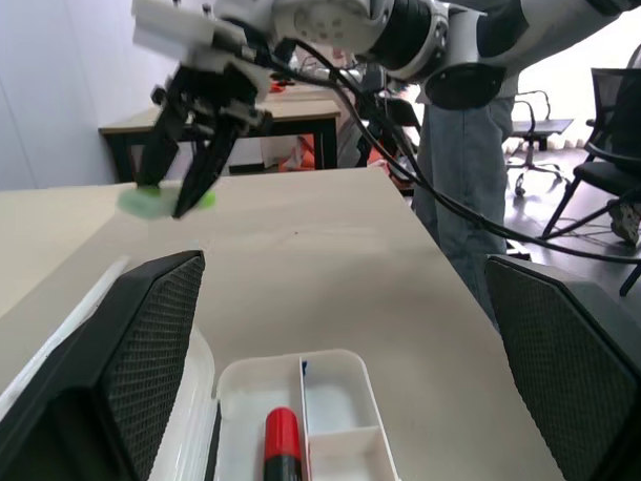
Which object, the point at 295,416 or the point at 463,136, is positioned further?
the point at 463,136

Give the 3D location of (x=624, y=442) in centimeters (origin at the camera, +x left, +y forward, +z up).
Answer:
(-4.4, 5.9, -2.9)

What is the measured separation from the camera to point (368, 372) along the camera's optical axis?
254 mm

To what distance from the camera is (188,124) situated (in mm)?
291

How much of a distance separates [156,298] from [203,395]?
18.5cm

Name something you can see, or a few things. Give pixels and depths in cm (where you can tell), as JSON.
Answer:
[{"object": "tray", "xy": [337, 371], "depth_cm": 25.2}, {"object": "red marker", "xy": [283, 440], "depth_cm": 20.2}, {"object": "desk", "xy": [296, 107]}, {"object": "office chair", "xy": [611, 166]}]

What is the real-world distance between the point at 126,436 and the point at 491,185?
3.578ft

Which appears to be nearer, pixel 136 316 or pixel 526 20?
pixel 136 316

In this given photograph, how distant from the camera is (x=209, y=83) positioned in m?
0.274

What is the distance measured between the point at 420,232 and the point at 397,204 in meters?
0.099

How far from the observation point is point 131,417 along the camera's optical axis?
63 mm

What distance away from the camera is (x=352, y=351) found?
0.900 ft

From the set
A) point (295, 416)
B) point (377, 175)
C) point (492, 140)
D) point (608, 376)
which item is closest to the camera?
point (608, 376)

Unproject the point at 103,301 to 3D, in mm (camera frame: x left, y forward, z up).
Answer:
(37, 69, -10)

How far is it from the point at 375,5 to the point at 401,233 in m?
0.241

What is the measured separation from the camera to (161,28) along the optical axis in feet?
0.724

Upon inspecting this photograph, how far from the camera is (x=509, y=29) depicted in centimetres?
30.7

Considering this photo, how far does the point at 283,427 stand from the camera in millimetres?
209
